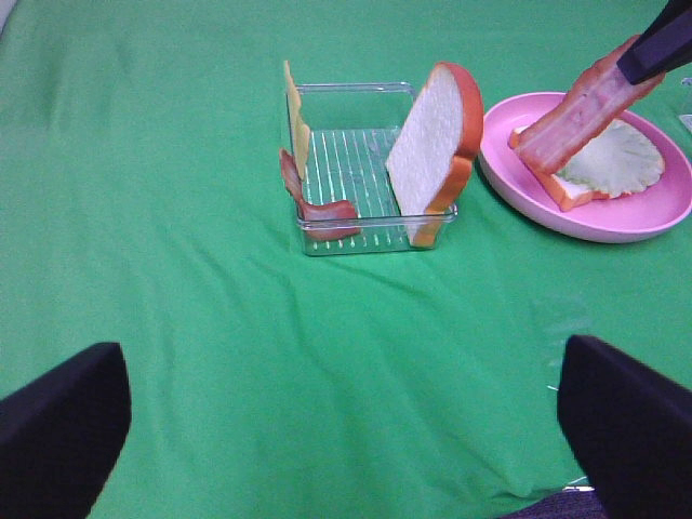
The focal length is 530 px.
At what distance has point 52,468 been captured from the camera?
9.1cm

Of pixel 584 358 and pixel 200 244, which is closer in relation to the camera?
pixel 584 358

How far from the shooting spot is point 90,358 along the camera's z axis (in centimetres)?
10.6

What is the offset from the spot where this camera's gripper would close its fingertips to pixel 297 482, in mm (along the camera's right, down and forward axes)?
(-29, 125, 221)

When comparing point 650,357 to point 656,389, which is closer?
point 656,389

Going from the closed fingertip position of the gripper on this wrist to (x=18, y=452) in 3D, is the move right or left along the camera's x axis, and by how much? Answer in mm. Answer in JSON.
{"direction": "left", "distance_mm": 49}

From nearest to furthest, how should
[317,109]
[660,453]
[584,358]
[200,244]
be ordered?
[660,453] → [584,358] → [200,244] → [317,109]

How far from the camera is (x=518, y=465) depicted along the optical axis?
359 mm

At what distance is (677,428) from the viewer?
84mm

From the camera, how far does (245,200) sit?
500mm

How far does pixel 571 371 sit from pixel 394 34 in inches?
26.41

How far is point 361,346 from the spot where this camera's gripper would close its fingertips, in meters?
0.29

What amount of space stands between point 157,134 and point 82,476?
49.5 cm

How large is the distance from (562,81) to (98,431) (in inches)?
27.00

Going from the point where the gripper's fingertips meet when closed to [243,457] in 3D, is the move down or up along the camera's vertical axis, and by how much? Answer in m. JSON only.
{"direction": "down", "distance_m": 0.113}

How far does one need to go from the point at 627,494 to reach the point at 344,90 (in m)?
0.50

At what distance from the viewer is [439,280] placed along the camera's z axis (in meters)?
0.45

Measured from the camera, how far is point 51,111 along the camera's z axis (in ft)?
1.84

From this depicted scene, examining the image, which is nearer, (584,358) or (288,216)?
(584,358)

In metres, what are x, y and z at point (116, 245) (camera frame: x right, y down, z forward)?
(-0.193, 0.009, 0.455)

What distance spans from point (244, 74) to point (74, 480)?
0.59 m

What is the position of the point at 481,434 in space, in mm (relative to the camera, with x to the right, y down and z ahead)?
(95, 137, 371)

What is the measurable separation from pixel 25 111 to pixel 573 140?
0.54 meters

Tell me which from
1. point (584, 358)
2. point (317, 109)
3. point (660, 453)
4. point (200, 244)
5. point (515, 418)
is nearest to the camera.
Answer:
point (660, 453)

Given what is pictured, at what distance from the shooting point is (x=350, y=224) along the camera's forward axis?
17.04 inches

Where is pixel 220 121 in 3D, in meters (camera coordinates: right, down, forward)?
(-0.133, -0.122, 0.573)

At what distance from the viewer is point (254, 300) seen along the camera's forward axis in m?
0.43
